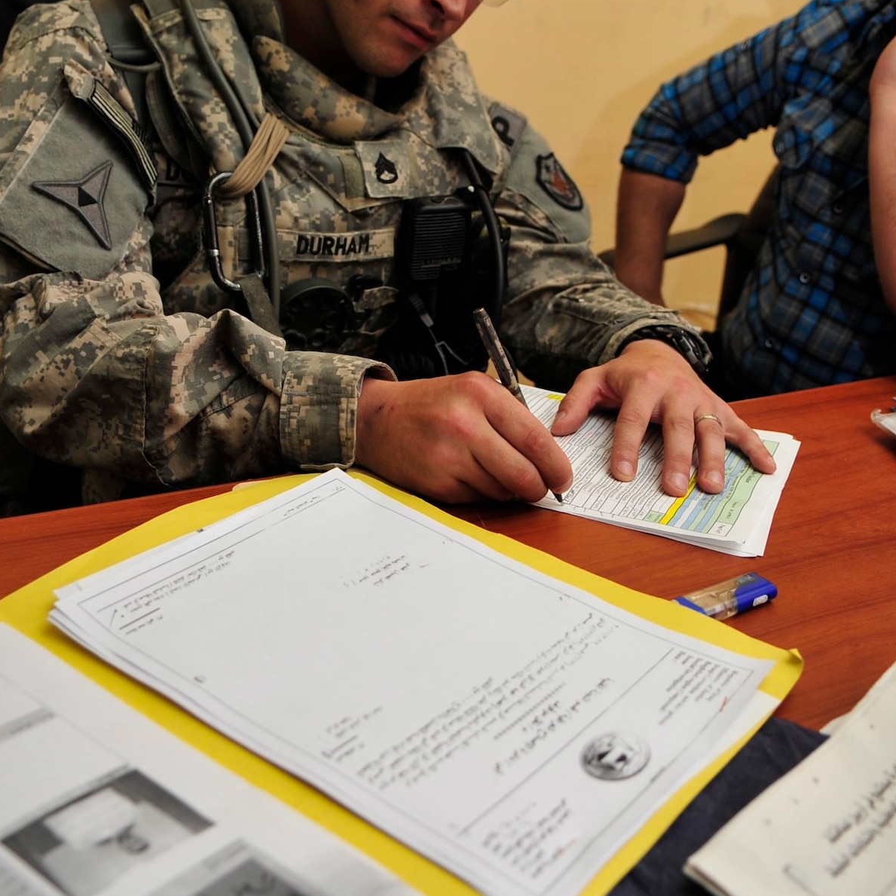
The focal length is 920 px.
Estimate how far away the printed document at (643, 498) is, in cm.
71.7
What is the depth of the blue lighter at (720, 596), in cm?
57.9
